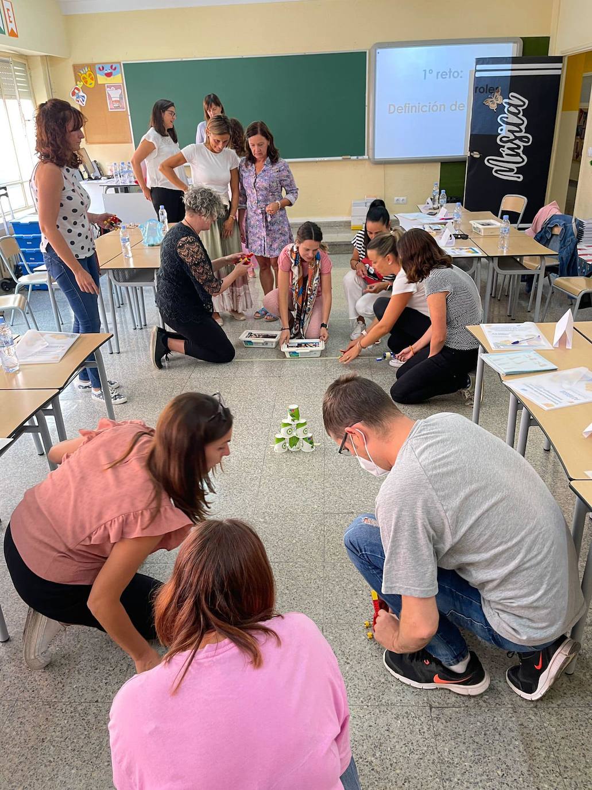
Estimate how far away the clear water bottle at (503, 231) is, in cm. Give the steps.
Edge pixels: (507, 215), (504, 252)
Real span: about 30.1 cm
Apparent span = sqrt((507 - 504)^2 + (252 - 215)^2) = 37 px
Focal length: about 590 px
Distance from the camera = focal length * real span / apparent span = 590 * 30.1 / 37 = 480.0 cm
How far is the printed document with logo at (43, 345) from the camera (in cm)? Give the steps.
Edge pixels: (16, 343), (76, 341)
Real span: about 28.3 cm
Apparent span = sqrt((76 - 16)^2 + (343 - 341)^2) = 60 px
Distance from the camera = focal length * real span / apparent span = 590 * 28.3 / 60 = 278.3 cm
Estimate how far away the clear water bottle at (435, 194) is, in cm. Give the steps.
Edge pixels: (435, 181), (434, 209)
Real span: about 31.2 cm
Apparent span = sqrt((435 - 434)^2 + (209 - 181)^2) = 28 px
Distance from the camera = focal length * real span / apparent span = 590 * 31.2 / 28 = 657.4 cm
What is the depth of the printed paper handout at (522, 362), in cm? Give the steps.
Edge pixels: (479, 355), (556, 369)
Real span: about 32.8 cm
Apparent span = sqrt((556 - 479)^2 + (369 - 355)^2) = 78 px
Distance from the camera = focal length * real span / apparent span = 590 * 32.8 / 78 = 248.1 cm
